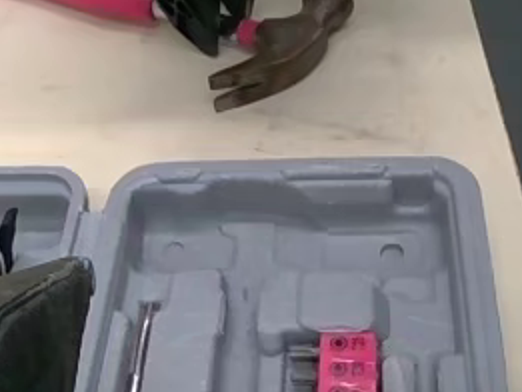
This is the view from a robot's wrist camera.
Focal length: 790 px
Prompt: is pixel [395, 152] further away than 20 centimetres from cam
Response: Yes

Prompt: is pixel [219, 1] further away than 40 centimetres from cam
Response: No

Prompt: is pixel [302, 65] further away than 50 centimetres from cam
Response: No

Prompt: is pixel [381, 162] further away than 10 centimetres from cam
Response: Yes

